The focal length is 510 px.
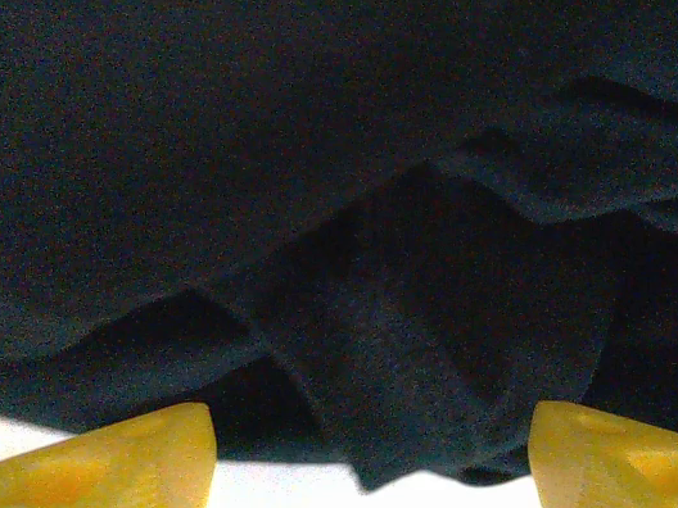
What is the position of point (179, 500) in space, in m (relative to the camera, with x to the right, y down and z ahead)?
(-0.025, 0.039, 0.081)

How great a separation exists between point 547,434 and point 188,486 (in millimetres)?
61

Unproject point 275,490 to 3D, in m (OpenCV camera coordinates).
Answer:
(-0.019, 0.073, 0.158)

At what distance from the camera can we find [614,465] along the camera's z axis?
0.07 m

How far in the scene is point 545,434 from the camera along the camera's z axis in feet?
0.28

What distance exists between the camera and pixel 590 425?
3.06 inches

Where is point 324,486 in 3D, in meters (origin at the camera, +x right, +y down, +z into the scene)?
(-0.005, 0.074, 0.161)

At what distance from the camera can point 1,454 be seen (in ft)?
0.47

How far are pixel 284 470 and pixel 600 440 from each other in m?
0.11

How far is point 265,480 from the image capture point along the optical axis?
157 millimetres

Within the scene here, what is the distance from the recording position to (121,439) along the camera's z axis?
7.9cm

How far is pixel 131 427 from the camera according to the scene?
0.08 meters

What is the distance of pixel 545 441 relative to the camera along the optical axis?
8.6 centimetres

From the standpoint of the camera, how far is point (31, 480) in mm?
70
